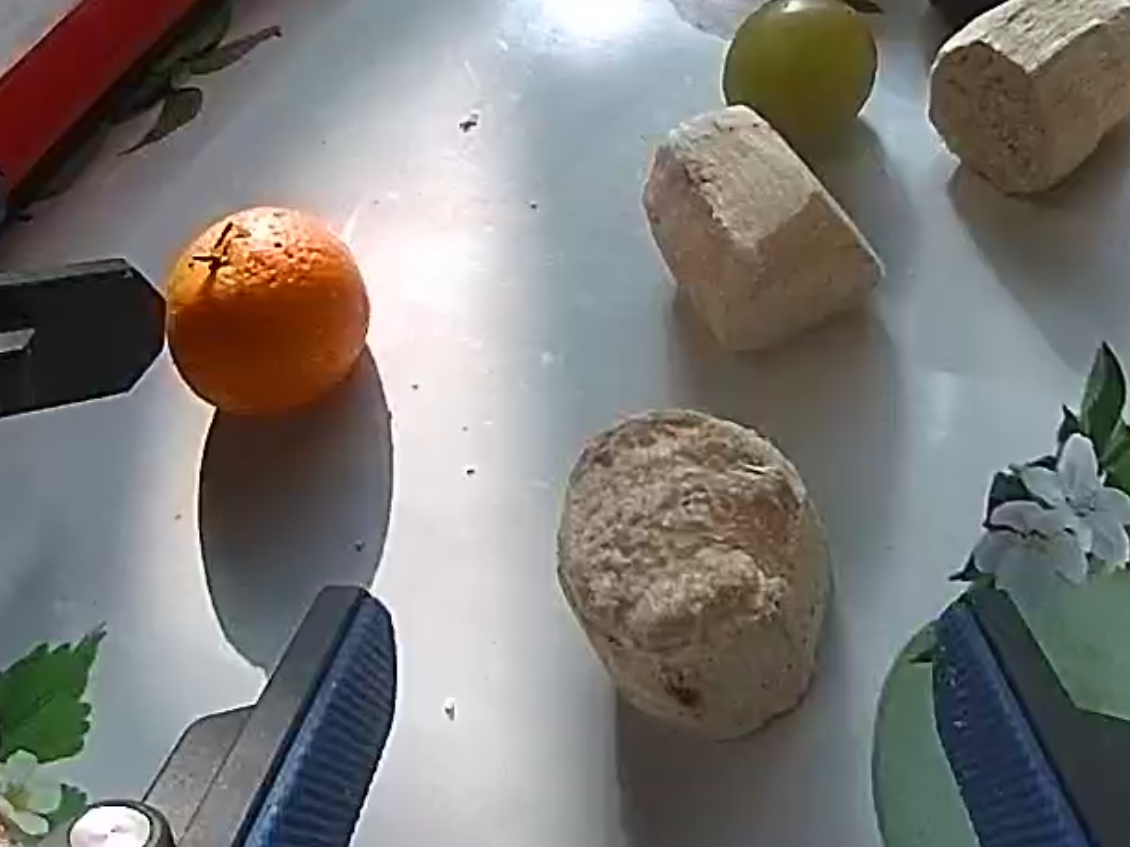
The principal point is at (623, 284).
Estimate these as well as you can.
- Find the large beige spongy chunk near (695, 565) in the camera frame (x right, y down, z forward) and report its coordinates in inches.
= (0.2, 1.1, 5.1)
